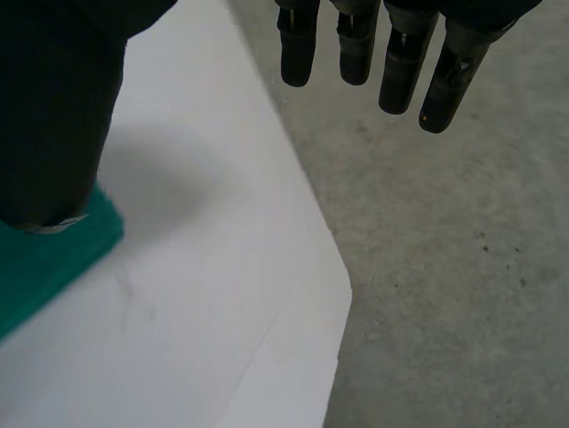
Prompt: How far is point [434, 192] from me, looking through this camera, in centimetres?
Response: 51.7

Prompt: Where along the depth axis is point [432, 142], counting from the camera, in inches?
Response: 19.5

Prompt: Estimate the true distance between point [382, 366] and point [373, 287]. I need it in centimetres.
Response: 16.4

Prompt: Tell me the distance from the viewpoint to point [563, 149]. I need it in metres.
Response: 0.451

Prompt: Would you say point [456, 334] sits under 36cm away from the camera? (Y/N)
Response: N

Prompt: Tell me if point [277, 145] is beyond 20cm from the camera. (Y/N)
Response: Y

